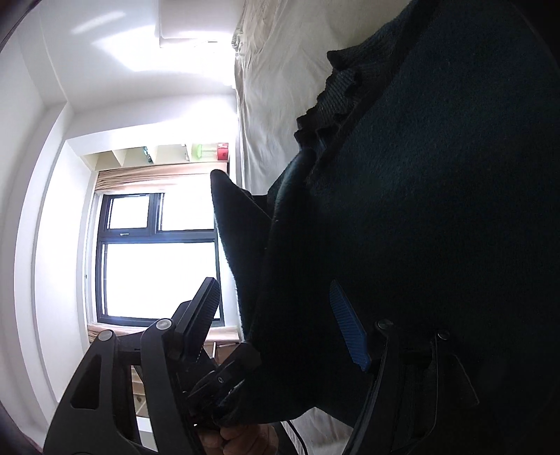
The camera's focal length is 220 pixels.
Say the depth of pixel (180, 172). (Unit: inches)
about 89.0 in
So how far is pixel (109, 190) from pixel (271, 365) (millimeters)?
about 2823 mm
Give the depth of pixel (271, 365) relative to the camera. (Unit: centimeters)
about 14.0 cm
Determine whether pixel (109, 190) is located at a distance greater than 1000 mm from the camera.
yes
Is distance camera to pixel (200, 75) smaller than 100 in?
yes
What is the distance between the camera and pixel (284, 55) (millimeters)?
about 274 mm
